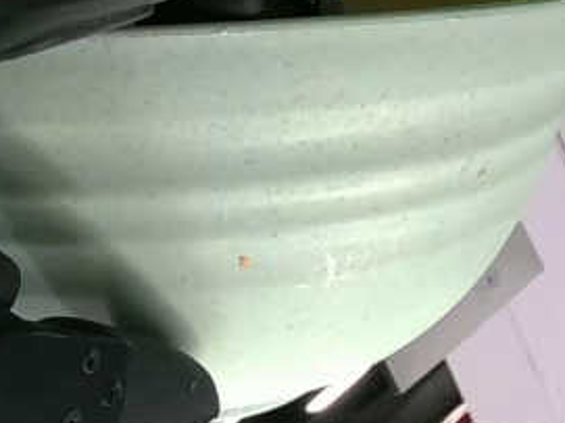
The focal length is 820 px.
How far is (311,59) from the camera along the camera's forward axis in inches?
5.80

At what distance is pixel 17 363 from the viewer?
0.127 m

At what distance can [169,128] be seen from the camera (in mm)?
147

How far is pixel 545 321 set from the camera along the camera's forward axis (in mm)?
1980

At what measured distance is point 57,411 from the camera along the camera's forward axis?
128mm

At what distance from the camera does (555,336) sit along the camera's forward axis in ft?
6.486
